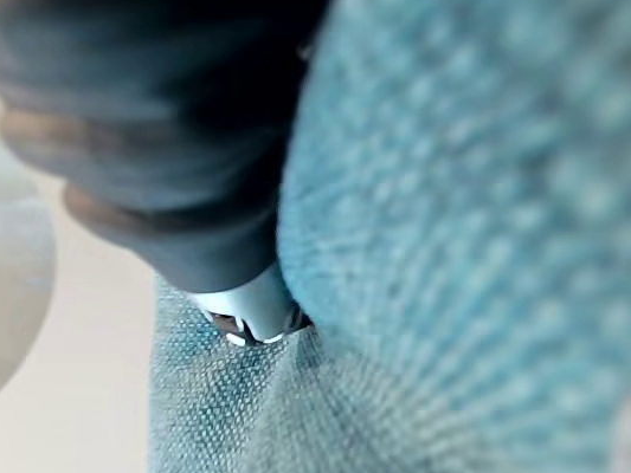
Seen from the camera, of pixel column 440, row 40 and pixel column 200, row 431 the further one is pixel column 200, row 431.
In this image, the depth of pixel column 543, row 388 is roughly 5.0 cm.
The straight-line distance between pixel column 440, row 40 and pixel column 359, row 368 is 6.0 cm.
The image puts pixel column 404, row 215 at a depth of 6.1 cm.
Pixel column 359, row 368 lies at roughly 7.7 cm from the camera.
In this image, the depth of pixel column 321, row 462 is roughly 7.6 cm.
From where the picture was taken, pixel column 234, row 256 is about 8.9 cm away.
